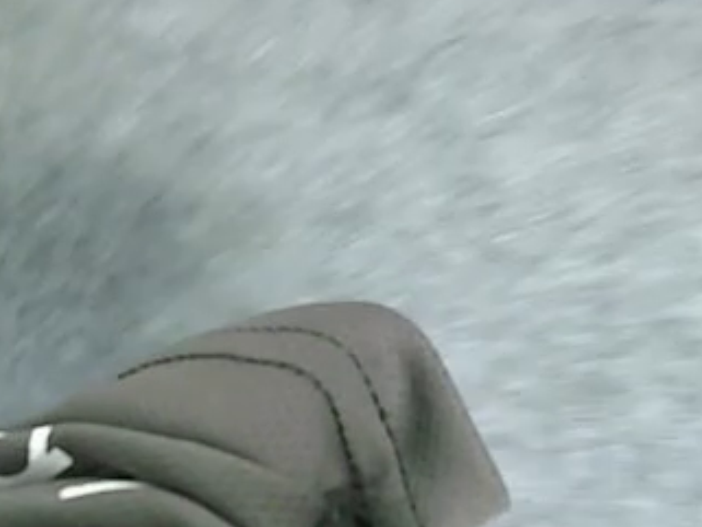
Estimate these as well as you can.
<question>Let me know the depth of pixel <121, 138>. Round it.</question>
<answer>28cm</answer>
<question>From the camera's point of view, is pixel <628, 99> more than 50cm away?</question>
<answer>no</answer>
<question>Is pixel <156, 97> less than 16cm from the camera?</question>
<answer>no</answer>
